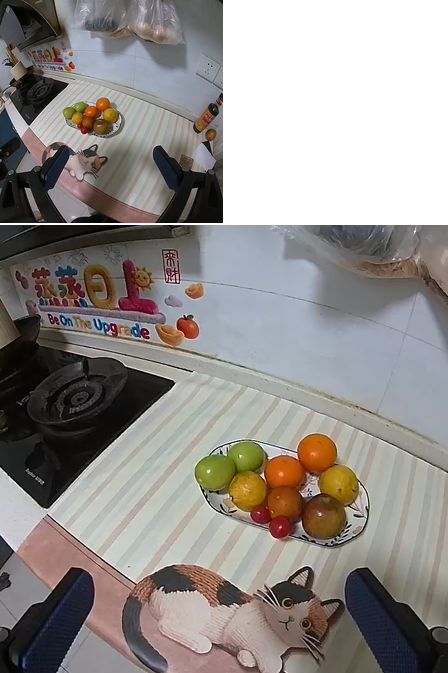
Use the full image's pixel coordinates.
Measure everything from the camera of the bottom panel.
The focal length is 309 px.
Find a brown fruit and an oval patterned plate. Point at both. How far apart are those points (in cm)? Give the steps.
Brown fruit: pixel (324, 516), depth ~ 40.3 cm
Oval patterned plate: pixel (358, 527), depth ~ 42.9 cm
Difference across the image ~ 7.1 cm
Depth difference = 42.9 - 40.3 = 2.6 cm
Straight-line distance = sqrt(difference across the image**2 + depth difference**2) = sqrt(7.1**2 + 2.6**2) = 7.6 cm
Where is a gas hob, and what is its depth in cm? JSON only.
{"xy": [65, 419], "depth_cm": 56.3}
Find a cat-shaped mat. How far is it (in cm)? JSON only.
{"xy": [230, 611], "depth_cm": 39.0}
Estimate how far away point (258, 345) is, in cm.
58.7
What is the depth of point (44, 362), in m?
0.803
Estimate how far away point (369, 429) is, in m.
0.571
